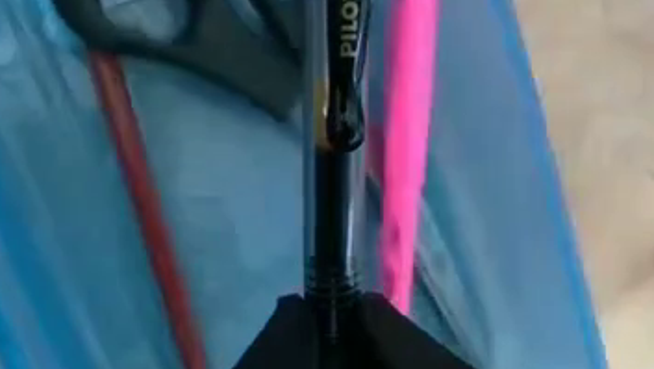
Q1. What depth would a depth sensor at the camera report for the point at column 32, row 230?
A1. 152 mm

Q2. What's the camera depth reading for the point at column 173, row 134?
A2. 168 mm

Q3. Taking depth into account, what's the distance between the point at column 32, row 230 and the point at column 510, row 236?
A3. 165 mm

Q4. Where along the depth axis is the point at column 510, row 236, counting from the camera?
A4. 229 mm

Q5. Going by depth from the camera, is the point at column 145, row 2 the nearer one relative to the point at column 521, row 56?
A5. Yes

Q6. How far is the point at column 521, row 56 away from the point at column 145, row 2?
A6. 139 mm

